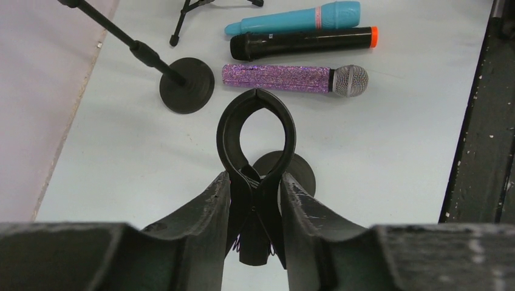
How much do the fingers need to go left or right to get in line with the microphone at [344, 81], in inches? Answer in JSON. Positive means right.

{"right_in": 5.1}

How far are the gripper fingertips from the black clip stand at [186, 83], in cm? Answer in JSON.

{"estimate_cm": 38.5}

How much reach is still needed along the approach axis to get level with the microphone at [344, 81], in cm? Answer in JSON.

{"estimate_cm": 24.5}

